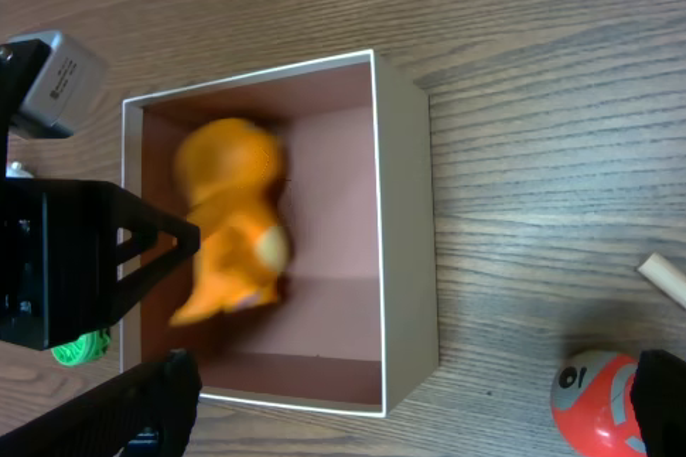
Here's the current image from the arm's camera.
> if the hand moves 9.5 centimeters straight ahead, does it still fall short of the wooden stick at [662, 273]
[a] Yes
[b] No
a
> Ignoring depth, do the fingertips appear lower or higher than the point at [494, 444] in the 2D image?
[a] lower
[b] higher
b
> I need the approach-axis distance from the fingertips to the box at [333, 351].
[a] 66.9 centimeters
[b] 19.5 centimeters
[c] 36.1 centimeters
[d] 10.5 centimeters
b
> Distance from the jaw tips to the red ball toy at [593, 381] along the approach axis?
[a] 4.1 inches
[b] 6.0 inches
a
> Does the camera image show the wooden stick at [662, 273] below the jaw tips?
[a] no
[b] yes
a
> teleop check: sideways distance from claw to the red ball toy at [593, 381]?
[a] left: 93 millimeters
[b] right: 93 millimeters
b
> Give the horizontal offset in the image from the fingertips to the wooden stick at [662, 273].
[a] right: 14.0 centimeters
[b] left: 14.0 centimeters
a
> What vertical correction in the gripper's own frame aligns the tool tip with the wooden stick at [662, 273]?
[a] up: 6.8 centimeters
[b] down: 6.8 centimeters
b
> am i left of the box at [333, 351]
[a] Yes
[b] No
b
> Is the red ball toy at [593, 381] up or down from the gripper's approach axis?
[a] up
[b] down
b
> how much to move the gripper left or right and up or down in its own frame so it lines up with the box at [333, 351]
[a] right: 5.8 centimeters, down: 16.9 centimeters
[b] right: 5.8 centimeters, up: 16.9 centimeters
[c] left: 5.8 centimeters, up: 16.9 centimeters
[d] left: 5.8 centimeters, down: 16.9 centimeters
d
